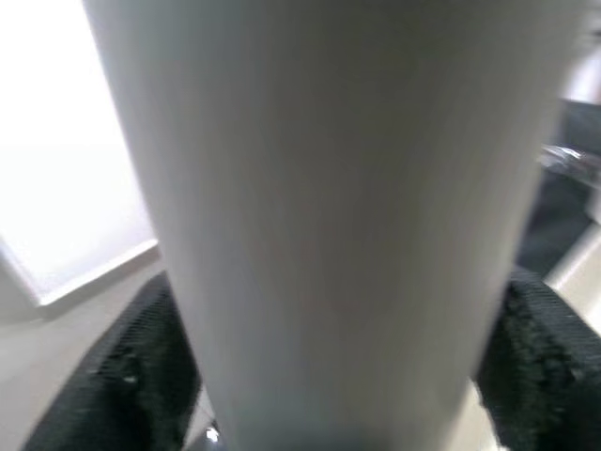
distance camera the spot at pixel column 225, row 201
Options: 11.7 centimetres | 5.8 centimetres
5.8 centimetres

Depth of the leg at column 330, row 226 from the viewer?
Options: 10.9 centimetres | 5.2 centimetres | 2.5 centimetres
5.2 centimetres

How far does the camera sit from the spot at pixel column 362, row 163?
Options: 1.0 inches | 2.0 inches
2.0 inches

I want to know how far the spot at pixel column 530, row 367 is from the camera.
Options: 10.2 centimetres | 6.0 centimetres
6.0 centimetres

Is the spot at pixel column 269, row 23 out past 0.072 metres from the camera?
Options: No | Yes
No

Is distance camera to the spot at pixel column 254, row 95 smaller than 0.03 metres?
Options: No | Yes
No

